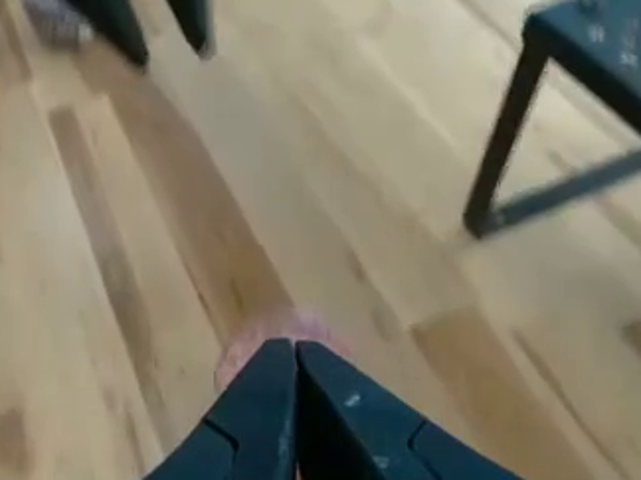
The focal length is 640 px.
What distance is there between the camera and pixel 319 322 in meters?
0.33

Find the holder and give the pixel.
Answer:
(246,352)

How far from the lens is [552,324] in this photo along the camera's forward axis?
32.8 cm

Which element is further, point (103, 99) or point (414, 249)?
point (103, 99)

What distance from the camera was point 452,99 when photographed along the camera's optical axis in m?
0.43

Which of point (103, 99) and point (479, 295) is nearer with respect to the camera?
point (479, 295)

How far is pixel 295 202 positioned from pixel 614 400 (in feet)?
0.62

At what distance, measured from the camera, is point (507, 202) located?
1.227 ft

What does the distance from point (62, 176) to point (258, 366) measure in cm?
33.6

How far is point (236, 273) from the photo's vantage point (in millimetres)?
343

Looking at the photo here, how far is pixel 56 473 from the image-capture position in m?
0.28

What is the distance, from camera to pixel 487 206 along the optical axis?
1.104 feet

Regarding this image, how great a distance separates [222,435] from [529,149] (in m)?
0.37

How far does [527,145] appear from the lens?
0.40 m

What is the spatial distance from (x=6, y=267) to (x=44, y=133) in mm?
109

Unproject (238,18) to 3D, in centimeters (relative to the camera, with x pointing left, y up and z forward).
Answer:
(6.3, 16.7, 48.4)

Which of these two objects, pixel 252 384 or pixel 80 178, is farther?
pixel 80 178

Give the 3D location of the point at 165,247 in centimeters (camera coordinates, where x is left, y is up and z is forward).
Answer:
(8.8, -0.5, 35.3)
